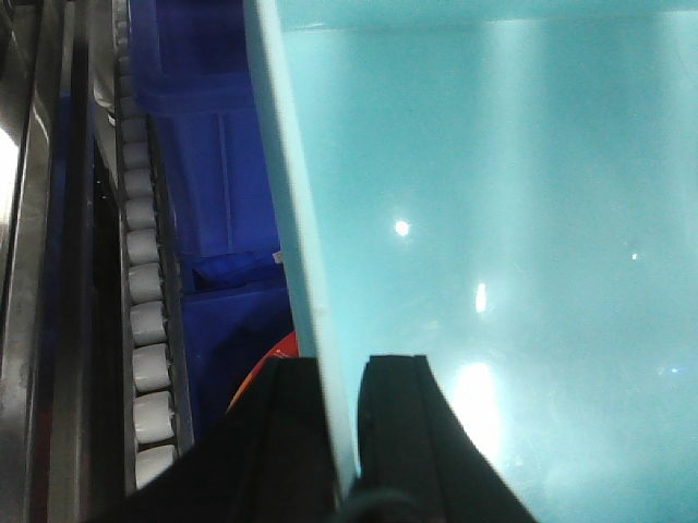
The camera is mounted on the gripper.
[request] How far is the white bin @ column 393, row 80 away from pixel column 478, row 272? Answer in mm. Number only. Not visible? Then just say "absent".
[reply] absent
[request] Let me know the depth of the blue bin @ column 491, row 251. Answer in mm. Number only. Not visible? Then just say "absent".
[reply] 213
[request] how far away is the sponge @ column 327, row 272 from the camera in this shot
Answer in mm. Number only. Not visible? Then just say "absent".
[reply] absent
